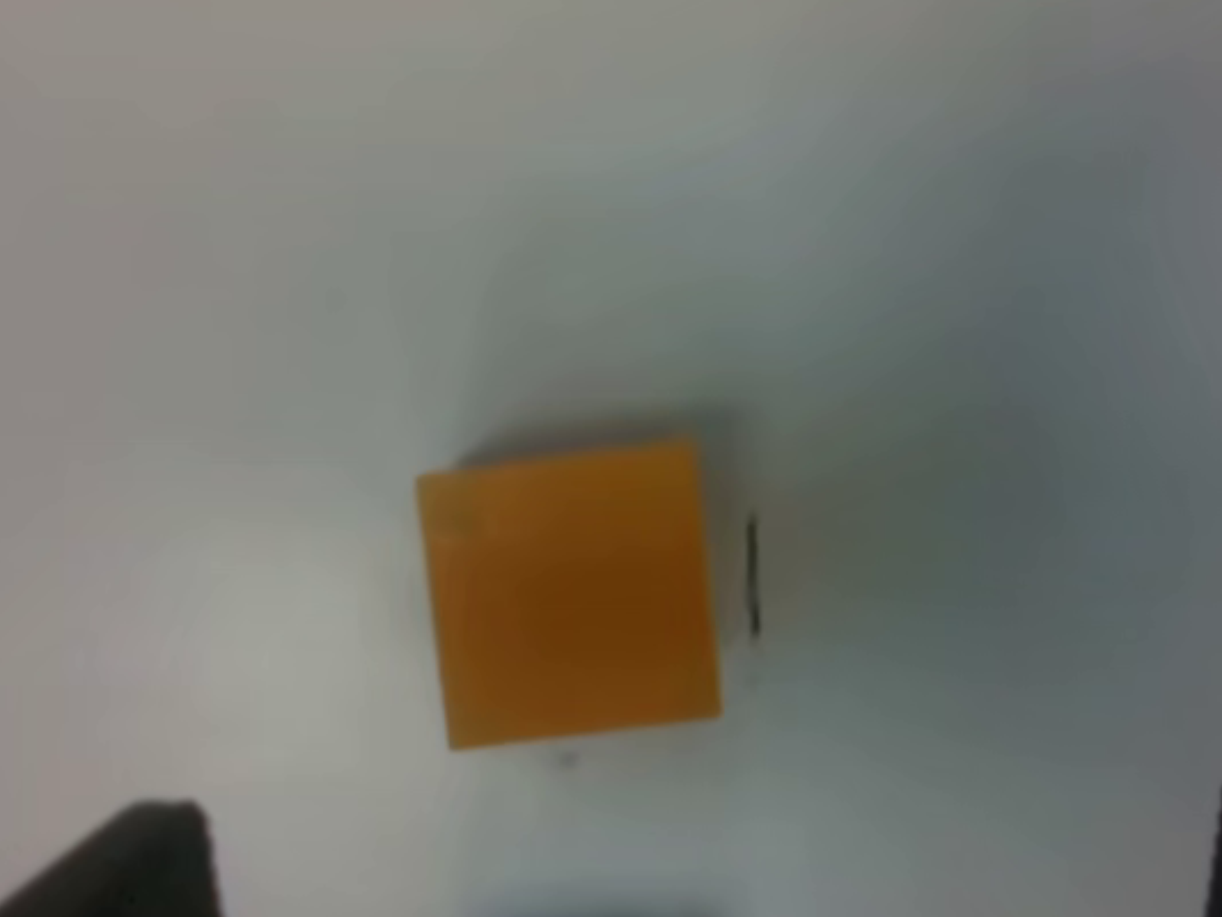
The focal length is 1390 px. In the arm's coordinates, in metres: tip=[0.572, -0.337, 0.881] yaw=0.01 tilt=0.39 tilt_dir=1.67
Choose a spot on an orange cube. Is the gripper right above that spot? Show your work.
Orange cube: at (576, 592)
Spot straight below the gripper: (673, 711)
Gap right in the picture: about -0.014 m
Gap up in the picture: about 0.017 m
Picture right, in the arm's axes = (cos(yaw), sin(yaw)) = (cos(0.01), sin(0.01)) = (1.000, 0.010)
Picture up, in the arm's axes = (-sin(yaw), cos(yaw)) = (-0.010, 1.000)
Move = gap right * picture right + gap up * picture up = -0.014 * (1.000, 0.010) + 0.017 * (-0.010, 1.000) = (-0.014, 0.017) m
Target = tip + move = (0.572, -0.337) + (-0.014, 0.017) = (0.558, -0.320) m
Length of the move = sqrt((-0.014)^2 + 0.017^2) = 0.022 m
Lined up (within 0.02 m)? 0.022 >= 0.02, so no
